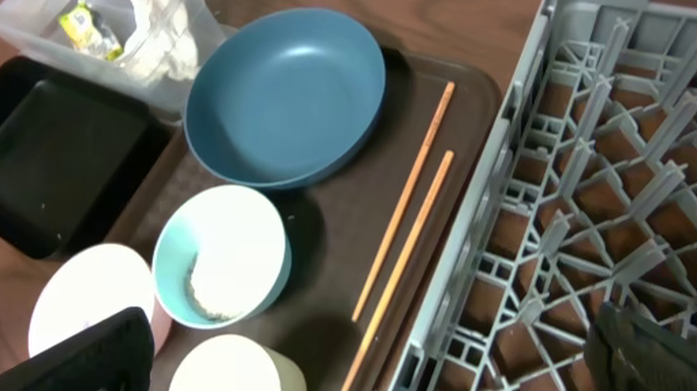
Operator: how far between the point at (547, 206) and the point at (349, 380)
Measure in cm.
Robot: 21
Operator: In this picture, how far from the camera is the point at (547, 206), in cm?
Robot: 36
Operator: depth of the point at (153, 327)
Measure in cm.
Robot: 37
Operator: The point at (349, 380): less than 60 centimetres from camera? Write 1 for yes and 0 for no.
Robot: 1
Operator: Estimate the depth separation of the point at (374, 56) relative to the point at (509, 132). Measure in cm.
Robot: 11
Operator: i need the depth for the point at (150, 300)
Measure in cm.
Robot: 37
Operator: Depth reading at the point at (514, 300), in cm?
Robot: 33
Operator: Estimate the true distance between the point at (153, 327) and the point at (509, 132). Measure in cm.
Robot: 32
